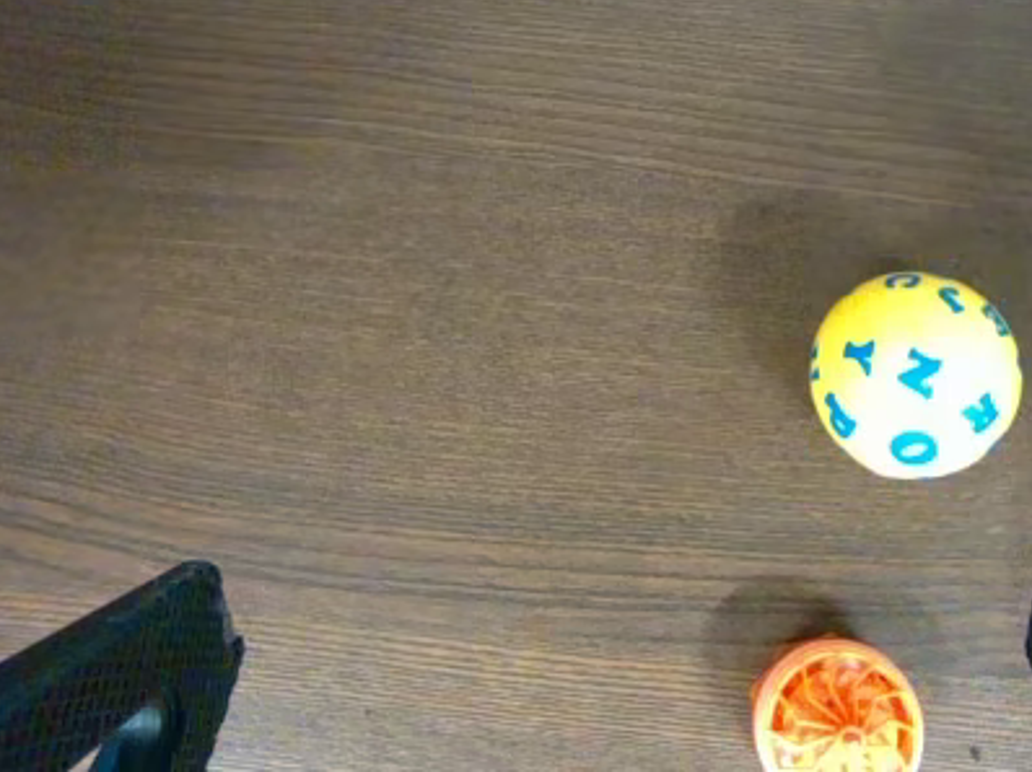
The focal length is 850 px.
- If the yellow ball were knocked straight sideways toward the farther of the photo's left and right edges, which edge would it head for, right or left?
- Left.
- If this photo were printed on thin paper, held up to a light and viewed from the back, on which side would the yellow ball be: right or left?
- Left.
